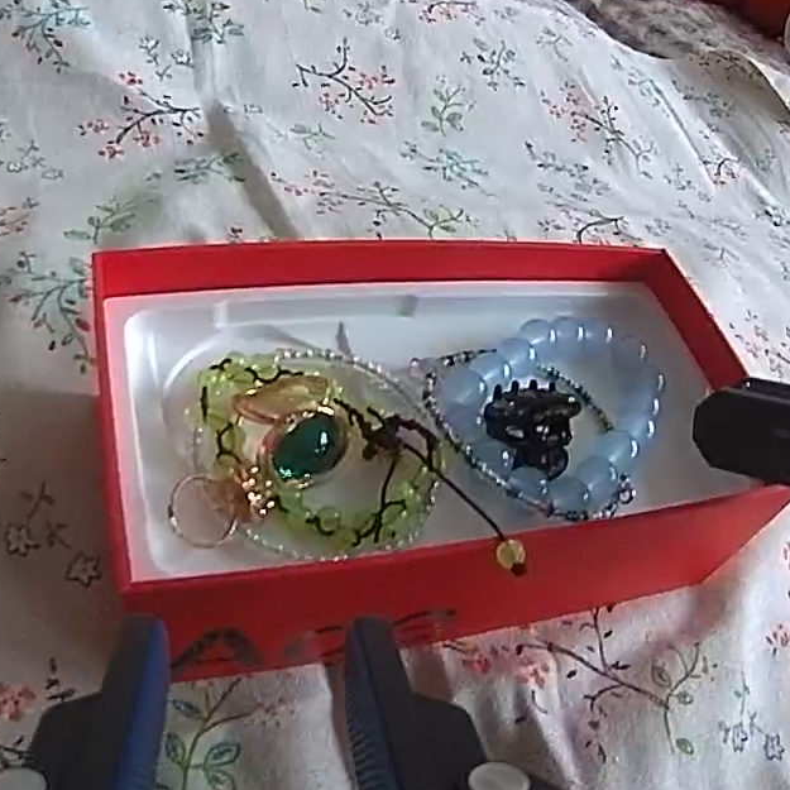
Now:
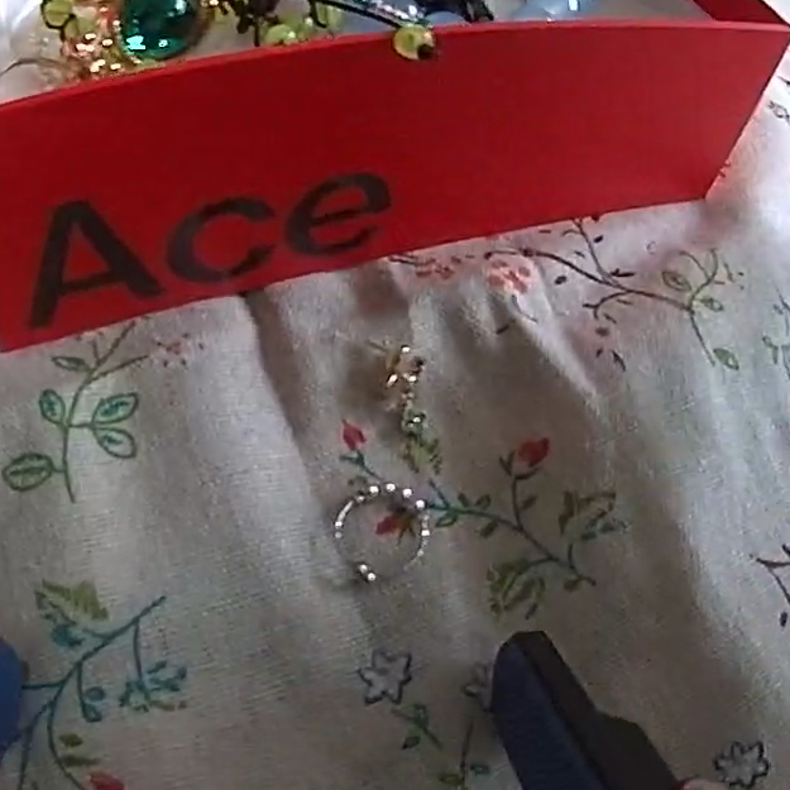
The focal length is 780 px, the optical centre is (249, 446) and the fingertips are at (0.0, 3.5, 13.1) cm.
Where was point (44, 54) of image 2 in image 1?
[205, 467]
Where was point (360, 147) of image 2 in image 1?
[447, 596]
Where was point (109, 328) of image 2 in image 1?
[219, 680]
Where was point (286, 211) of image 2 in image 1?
[375, 619]
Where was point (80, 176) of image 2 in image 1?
[236, 615]
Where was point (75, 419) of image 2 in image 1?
[192, 760]
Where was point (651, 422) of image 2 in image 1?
out of view
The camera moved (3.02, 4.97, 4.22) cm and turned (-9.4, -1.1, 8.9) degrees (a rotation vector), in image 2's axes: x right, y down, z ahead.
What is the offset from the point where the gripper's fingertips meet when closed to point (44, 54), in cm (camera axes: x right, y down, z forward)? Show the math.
In image 1: (205, 467)
Lens distortion: too large to triangulate
Depth by eye ≈ 13.2 cm
Right of the camera ≈ -3.9 cm
Down from the camera ≈ -7.5 cm
From the fingertips = (right, down, depth) - fingertips = (-3.9, -7.5, 13.2) - (0.0, 3.5, 13.1) = (-3.9, -11.0, 0.1) cm
Between the fingers? no
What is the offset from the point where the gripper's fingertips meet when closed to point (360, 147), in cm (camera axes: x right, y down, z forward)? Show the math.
In image 1: (447, 596)
Lens distortion: too large to triangulate
Depth by eye ≈ 12.7 cm
Right of the camera ≈ 1.9 cm
Down from the camera ≈ -5.2 cm
From the fingertips = (right, down, depth) - fingertips = (1.9, -5.2, 12.7) - (0.0, 3.5, 13.1) = (1.9, -8.7, -0.4) cm
Between the fingers? no
